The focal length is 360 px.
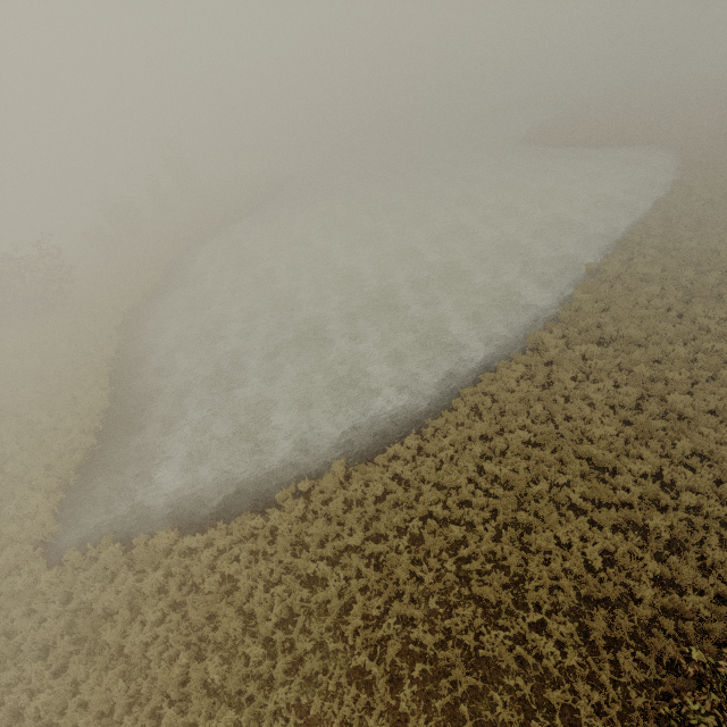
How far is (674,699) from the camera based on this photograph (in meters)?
6.79

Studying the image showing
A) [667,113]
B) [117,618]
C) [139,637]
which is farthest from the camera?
[667,113]

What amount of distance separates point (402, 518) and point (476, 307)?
1321 cm

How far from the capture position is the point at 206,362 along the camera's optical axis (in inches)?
821

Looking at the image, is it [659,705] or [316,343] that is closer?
[659,705]

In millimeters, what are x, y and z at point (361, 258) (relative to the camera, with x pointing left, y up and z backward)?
(135, 8351, -28891)

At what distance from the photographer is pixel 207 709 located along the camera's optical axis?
8578 mm

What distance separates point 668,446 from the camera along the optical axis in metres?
11.8

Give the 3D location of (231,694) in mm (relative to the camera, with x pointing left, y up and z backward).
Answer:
(3271, -8184, -8984)

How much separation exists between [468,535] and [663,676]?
15.7 feet

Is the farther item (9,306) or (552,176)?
(552,176)

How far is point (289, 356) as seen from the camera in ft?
65.8

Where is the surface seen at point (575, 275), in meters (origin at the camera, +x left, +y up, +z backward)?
(-12.17, 5.06, -20.88)

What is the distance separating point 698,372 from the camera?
1348 cm

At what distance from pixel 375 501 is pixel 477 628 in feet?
14.6

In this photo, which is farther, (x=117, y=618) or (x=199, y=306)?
(x=199, y=306)

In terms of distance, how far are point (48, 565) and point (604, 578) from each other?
17453 millimetres

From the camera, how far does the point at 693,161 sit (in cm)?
3052

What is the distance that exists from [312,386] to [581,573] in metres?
12.4

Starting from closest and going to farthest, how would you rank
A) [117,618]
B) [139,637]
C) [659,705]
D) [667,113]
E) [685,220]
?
[659,705] → [139,637] → [117,618] → [685,220] → [667,113]

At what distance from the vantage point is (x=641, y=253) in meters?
20.4
